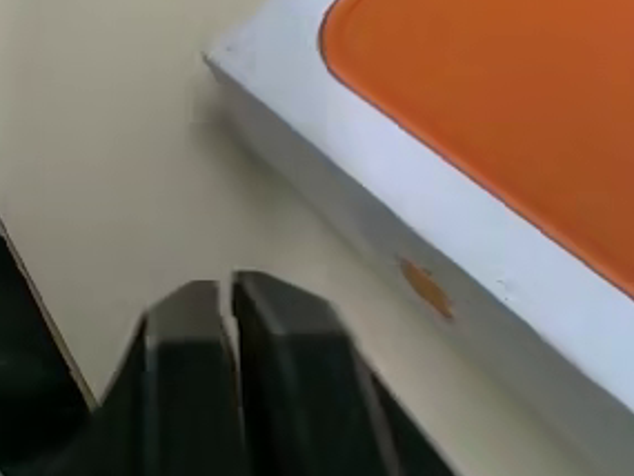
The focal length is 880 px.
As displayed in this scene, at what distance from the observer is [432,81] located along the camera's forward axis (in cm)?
12.7

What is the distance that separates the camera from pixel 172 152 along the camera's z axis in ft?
0.546

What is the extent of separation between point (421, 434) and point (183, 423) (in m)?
0.019

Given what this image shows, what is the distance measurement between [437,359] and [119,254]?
0.061m

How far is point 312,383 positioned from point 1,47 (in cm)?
14.3

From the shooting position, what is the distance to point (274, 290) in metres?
0.087

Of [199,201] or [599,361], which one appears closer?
[599,361]

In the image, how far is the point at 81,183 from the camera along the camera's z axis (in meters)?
0.167

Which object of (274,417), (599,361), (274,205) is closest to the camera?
(274,417)

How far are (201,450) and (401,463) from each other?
0.015 metres

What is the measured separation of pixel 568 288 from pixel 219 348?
52 mm

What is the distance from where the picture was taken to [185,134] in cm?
16.7

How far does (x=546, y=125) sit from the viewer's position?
121 mm

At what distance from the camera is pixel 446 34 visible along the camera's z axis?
0.427 feet

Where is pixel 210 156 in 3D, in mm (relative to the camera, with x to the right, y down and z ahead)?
(-21, -16, 165)

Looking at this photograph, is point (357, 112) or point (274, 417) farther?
point (357, 112)

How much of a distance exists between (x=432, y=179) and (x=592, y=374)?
0.105ft

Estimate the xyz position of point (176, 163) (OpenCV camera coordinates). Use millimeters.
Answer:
(-27, -15, 166)

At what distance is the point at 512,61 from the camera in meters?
0.126

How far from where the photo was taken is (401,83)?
0.128 metres

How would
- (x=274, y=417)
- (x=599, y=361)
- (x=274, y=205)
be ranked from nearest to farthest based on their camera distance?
(x=274, y=417) → (x=599, y=361) → (x=274, y=205)

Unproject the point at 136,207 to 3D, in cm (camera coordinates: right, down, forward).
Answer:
(-3.5, -0.6, 16.3)

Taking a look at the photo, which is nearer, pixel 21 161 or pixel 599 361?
pixel 599 361
